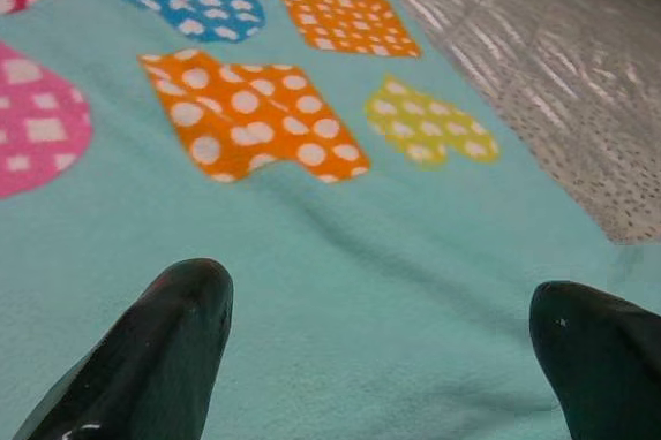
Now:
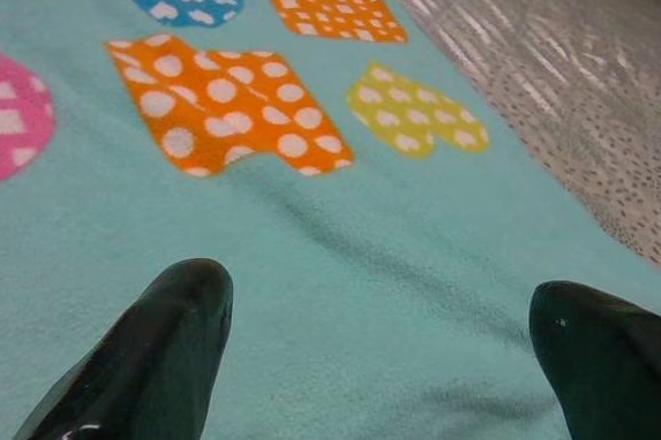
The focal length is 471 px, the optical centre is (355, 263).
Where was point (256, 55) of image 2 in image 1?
[277, 69]
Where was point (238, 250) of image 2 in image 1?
[261, 251]
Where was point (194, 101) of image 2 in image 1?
[219, 112]
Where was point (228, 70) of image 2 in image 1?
[251, 83]
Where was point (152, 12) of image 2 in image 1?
[181, 28]
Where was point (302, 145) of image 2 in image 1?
[321, 154]
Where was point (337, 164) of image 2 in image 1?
[354, 171]
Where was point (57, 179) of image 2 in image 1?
[95, 182]
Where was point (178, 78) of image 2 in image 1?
[205, 90]
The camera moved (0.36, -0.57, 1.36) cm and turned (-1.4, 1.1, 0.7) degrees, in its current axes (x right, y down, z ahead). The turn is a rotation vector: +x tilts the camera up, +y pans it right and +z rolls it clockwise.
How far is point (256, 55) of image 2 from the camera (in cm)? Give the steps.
In image 1: (277, 69)
Lens distortion: small
Corrected for the turn = (277, 69) rotated by (1.4, -1.1, -0.7) degrees = (264, 56)
Disparity in x = 264 − 256 = 8 px, too small to triangulate
Estimated depth ≈ 35.9 cm
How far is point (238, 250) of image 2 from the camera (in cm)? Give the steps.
In image 1: (261, 251)
Lens distortion: small
Corrected for the turn = (261, 251) rotated by (1.4, -1.1, -0.7) degrees = (251, 241)
Disparity in x = 251 − 238 = 13 px
Pixels from centre = 251 − 355 = -104 px
Depth = (focal length × move right − pixels from centre × move ahead) / disparity = (471 × 0.36 − (-104) × 1.36) / 13 = (169.56 − (-141.44)) / 13 = 311 / 13 = 23.9 cm
